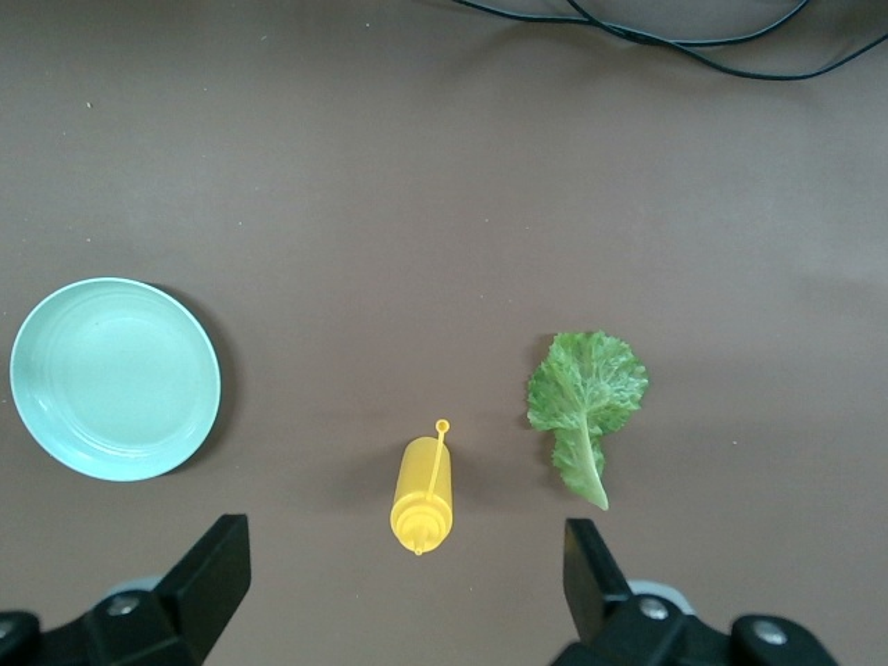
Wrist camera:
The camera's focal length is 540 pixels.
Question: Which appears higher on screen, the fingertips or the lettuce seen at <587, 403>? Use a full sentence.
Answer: The lettuce seen at <587, 403> is higher in the photo.

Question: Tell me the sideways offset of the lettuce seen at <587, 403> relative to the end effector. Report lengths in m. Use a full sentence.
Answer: The arm's lateral step to align the jaws with the lettuce seen at <587, 403> is 0.151m to the right.

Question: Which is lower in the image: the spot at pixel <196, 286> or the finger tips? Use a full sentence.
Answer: In the image, the finger tips appear lower than the spot at pixel <196, 286>.

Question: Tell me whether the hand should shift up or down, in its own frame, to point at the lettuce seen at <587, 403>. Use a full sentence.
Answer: To aim directly at the lettuce seen at <587, 403>, the end effector must shift, in its own frame, down.

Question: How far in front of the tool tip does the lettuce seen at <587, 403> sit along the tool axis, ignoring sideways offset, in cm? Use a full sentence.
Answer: Along where the gripper points, the separation between its tips and the lettuce seen at <587, 403> is 35.6cm.

